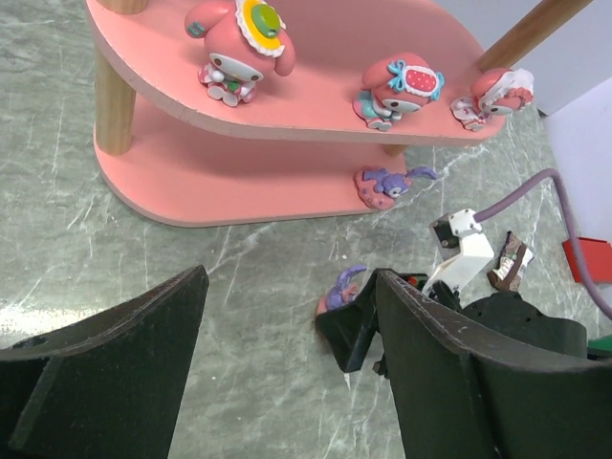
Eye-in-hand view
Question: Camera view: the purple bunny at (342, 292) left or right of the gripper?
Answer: right

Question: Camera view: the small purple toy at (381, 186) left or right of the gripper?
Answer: right

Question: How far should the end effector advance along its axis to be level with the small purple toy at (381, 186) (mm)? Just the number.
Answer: 246

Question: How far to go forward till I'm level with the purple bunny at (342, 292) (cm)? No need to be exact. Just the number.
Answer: 13

